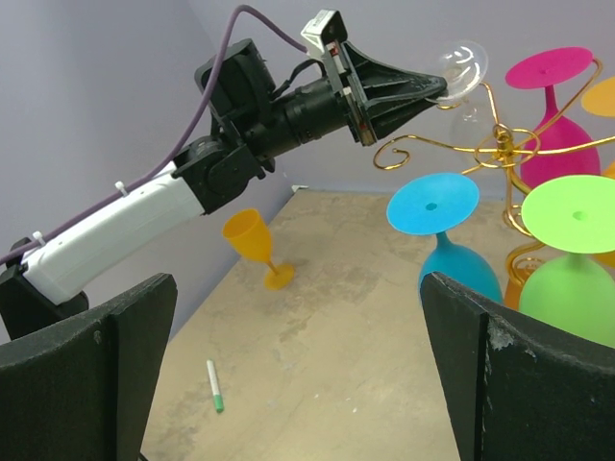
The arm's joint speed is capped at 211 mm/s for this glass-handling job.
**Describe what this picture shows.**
A robot arm with a black gripper reaches toward a clear glass at a gold rack hung with colourful goblets, while another goblet and a marker rest on a beige surface.

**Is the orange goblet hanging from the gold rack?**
No, it is standing on the flat surface by the wall.

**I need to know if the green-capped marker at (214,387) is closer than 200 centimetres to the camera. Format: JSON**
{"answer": true}

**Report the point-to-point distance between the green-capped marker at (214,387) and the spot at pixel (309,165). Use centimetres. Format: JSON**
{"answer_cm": 59.2}

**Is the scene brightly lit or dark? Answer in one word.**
Bright

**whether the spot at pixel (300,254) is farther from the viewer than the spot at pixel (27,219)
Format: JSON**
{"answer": true}

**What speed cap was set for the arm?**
211 mm/s

